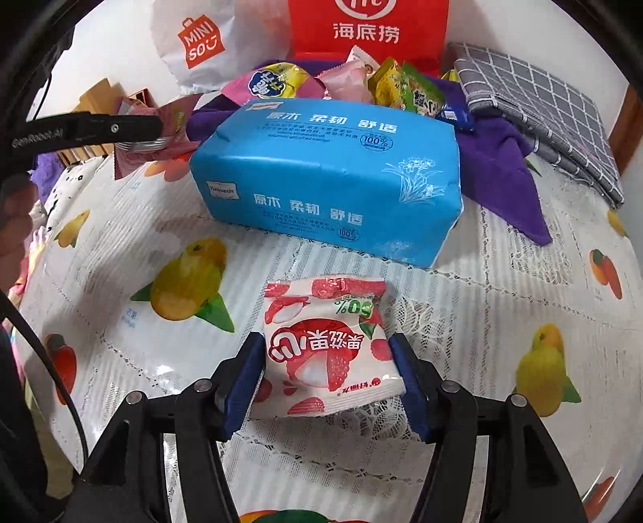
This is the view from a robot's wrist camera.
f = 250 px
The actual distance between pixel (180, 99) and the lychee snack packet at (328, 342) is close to 18.1 cm.
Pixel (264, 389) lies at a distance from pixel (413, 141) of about 14.1 cm.
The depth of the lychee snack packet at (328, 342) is 10.5 cm.
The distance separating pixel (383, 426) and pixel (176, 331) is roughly 12.8 cm.
